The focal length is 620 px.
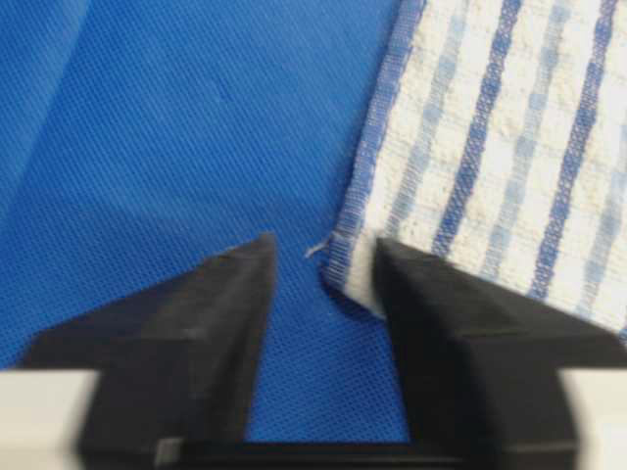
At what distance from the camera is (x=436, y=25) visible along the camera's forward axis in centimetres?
16.4

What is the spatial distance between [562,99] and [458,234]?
4.6 cm

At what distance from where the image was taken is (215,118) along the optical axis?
16.2 cm

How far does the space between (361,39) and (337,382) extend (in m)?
0.089

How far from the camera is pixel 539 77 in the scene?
0.164m

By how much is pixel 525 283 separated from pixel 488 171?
0.099 feet

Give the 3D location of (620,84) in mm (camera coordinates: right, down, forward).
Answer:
(84, -39, 164)

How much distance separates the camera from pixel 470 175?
161 millimetres

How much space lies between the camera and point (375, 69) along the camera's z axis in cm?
16.4

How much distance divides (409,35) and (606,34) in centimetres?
5.3

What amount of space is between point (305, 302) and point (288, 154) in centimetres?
3.8

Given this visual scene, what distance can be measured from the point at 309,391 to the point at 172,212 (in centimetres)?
5.7

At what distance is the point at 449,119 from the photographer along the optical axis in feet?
0.531

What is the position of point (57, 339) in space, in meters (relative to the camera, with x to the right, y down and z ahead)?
(-0.032, 0.014, 0.081)

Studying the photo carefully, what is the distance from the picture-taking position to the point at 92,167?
6.27 inches

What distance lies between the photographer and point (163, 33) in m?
0.163

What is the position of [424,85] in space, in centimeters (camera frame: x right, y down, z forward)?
(3.2, -3.8, 16.3)

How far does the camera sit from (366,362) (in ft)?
0.515
